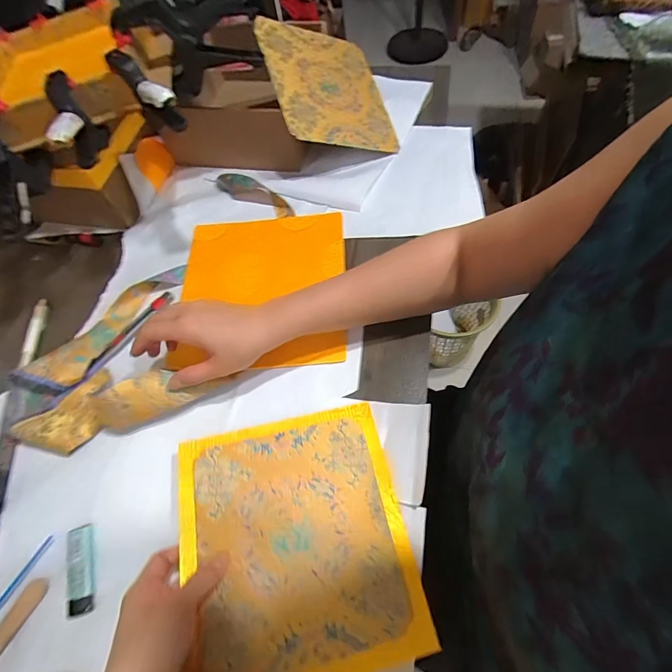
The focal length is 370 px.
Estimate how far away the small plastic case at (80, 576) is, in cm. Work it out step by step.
Opposite edges: (79, 526), (81, 616)
Actual size ~ 8.6 cm
Size in the image = sqrt((81 - 79)**2 + (616 - 526)**2) = 90 px
Depth = focal length * actual size / size in the image = 370 * 8.6 / 90 = 35.4 cm
